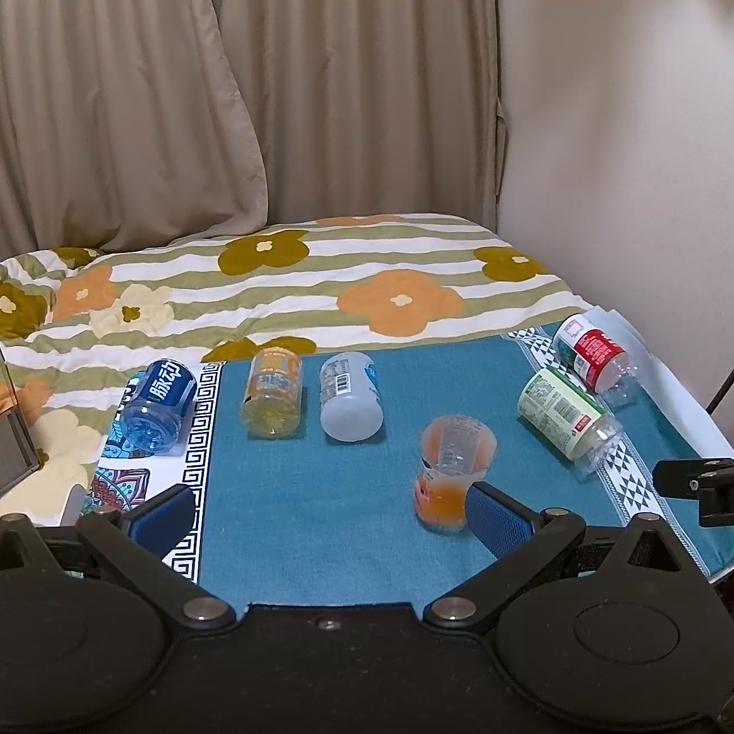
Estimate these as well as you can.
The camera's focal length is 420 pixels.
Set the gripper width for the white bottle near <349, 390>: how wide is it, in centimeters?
Approximately 5.5 centimeters
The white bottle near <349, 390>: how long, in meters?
Approximately 0.089 meters
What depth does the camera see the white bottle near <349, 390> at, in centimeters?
Approximately 38.5 centimeters
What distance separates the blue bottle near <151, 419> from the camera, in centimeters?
Approximately 38.2 centimeters
